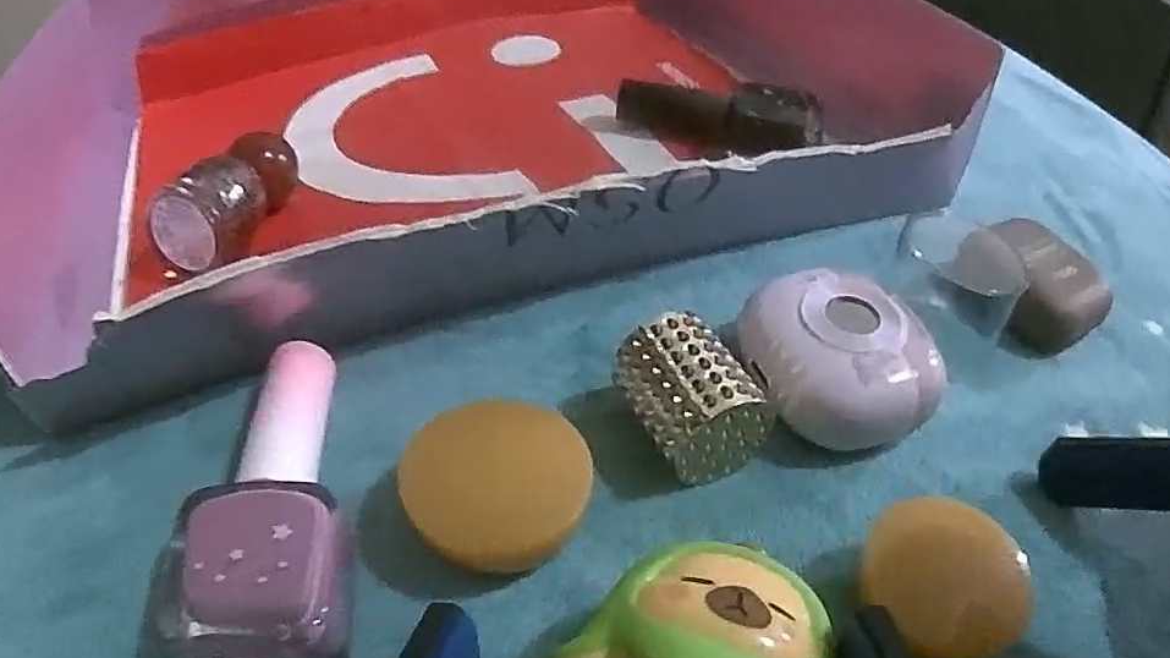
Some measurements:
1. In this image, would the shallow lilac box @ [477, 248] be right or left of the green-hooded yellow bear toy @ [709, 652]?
left
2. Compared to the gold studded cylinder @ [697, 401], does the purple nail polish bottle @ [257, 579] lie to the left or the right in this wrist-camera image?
left
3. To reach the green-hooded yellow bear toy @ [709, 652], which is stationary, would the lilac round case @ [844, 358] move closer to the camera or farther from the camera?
closer
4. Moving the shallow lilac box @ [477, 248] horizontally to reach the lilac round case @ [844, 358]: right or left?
right
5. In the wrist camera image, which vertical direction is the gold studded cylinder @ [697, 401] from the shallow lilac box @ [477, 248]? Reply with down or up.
down
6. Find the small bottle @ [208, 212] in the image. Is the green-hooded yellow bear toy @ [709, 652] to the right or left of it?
right
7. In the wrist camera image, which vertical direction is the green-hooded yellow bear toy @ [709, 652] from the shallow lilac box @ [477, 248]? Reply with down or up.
down
